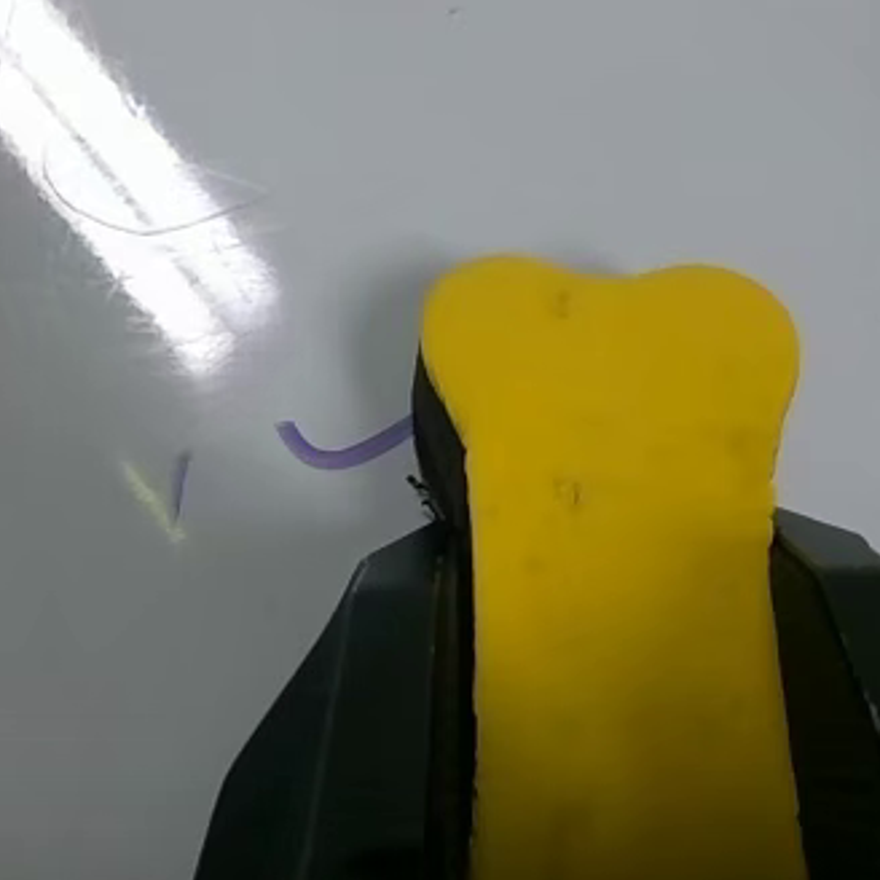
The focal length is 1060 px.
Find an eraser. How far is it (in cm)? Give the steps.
Position in the image: (618, 623)
Edge pixels: (472, 671), (775, 661)
Size in pixels = √((775 - 472)² + (671 - 661)²) = 303 px
True size ≈ 2.3 cm
Distance from the camera = focal length × true size / size in pixels = 1060 × 2.3 / 303 = 8.0 cm
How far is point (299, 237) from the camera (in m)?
0.109
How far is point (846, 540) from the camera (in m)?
0.087
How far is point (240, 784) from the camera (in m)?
0.065
